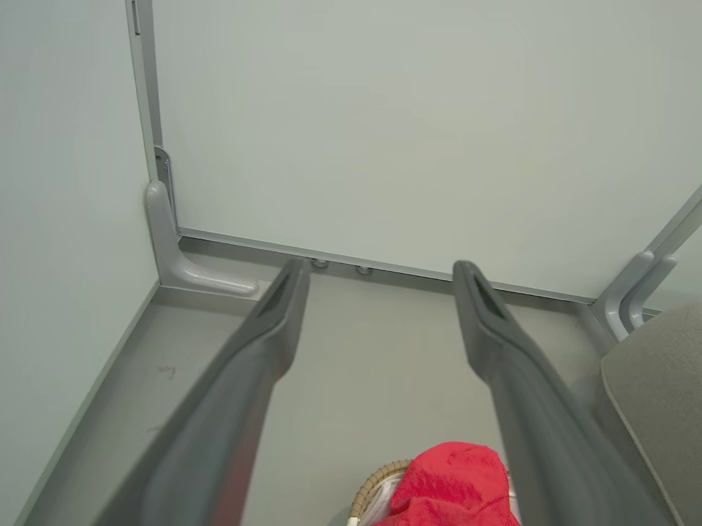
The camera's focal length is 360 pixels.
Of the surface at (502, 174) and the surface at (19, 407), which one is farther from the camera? The surface at (502, 174)
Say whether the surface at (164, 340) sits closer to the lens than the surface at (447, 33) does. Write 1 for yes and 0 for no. 0
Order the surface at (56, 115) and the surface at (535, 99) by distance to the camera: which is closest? The surface at (56, 115)
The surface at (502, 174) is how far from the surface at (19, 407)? 68.4 centimetres
